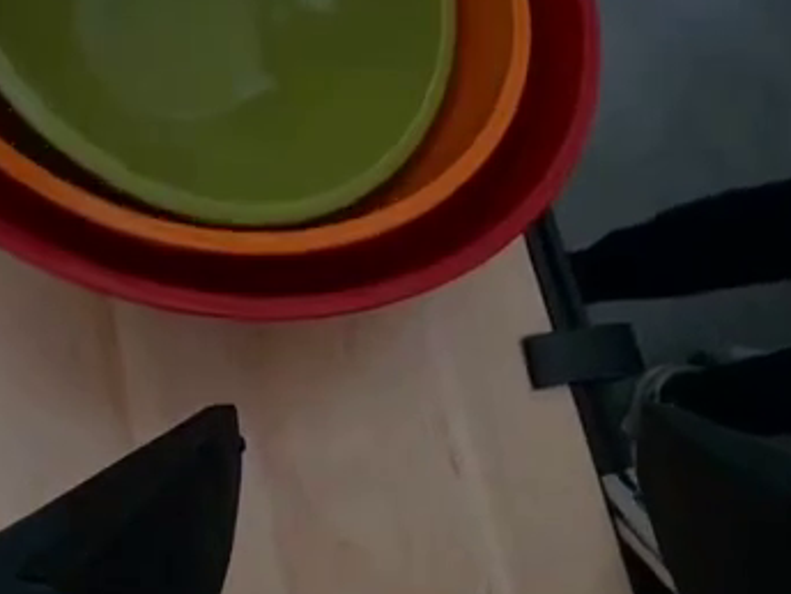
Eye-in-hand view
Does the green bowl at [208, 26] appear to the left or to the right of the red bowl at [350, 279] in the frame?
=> left
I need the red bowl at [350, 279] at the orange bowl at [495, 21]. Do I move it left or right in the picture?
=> right
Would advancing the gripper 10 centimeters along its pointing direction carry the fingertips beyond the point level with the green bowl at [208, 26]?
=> no
